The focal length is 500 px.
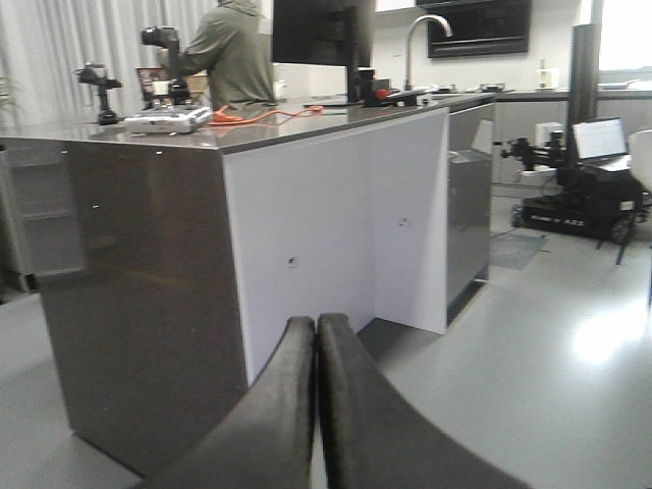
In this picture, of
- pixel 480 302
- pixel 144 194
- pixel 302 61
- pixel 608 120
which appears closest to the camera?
pixel 144 194

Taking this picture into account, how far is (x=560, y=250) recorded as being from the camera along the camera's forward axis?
295.8 cm

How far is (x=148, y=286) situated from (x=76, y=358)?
471 millimetres

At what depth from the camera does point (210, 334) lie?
106.1 cm

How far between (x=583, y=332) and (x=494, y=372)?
0.517 meters

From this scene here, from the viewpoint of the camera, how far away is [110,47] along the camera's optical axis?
3.688 metres

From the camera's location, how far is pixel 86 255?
1.230 meters

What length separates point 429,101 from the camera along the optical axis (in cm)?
185.0

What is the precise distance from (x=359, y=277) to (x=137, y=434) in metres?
1.023

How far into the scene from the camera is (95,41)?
3.579m

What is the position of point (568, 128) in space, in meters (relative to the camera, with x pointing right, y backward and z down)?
(1.656, -3.291, -0.606)

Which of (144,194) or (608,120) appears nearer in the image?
(144,194)

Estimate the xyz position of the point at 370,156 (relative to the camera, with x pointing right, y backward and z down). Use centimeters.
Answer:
(22.8, -203.0, -26.6)

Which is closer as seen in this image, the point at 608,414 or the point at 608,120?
the point at 608,414

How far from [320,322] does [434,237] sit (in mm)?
1954

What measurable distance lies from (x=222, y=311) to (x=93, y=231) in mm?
400

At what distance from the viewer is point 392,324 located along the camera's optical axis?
2.174m

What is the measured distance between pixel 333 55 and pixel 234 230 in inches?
50.42

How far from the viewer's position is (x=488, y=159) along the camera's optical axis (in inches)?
93.26

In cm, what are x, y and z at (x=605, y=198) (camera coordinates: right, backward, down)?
(178.6, -310.6, -14.7)

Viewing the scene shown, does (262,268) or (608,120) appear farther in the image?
(608,120)

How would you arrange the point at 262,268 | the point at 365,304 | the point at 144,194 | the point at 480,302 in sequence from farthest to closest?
the point at 480,302, the point at 365,304, the point at 262,268, the point at 144,194

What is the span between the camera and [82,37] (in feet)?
11.465
